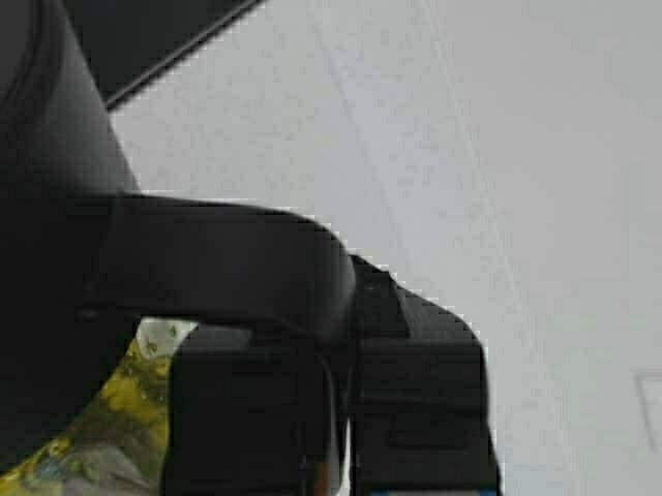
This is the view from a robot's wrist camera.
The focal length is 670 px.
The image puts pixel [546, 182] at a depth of 0.49 metres.
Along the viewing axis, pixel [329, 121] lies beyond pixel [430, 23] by 0.07 metres.
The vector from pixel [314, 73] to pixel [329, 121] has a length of 0.04 metres.
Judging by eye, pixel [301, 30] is 0.48 metres from the camera.
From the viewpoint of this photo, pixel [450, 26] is 0.44 metres away.
